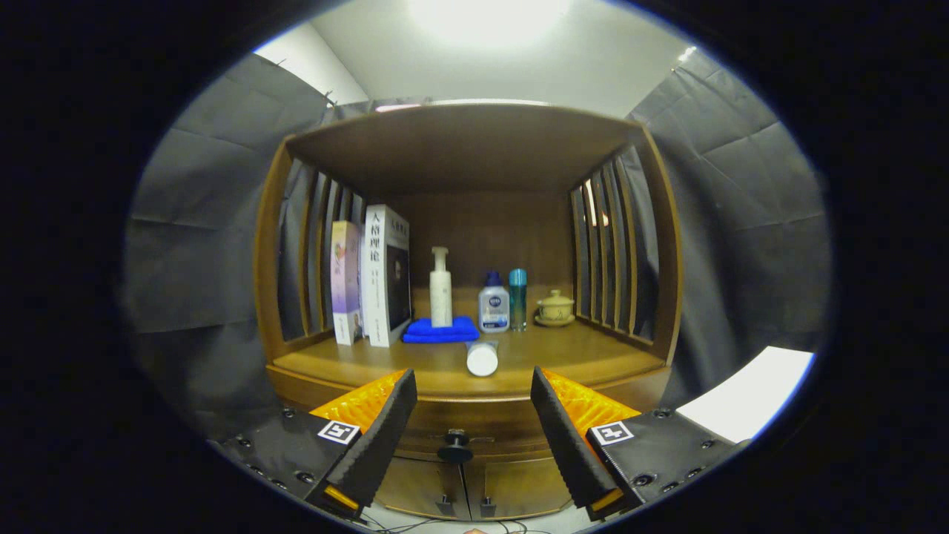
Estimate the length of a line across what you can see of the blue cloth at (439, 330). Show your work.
Physical size ≈ 12.4 cm
Edges: (406, 332), (476, 328)
Size in pixels = √((476 − 406)² + (332 − 328)²) = 70 px
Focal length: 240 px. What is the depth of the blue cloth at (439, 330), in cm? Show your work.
Depth = focal length × physical size / size in pixels = 240 × 12.4 / 70 = 42.5 cm
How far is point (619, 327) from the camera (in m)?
0.370
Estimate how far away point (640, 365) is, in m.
0.239
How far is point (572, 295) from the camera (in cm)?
56.5
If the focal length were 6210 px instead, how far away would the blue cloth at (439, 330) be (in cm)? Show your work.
Depth = focal length × physical size / size in pixels = 6210 × 12.4 / 70 = 1100.1 cm
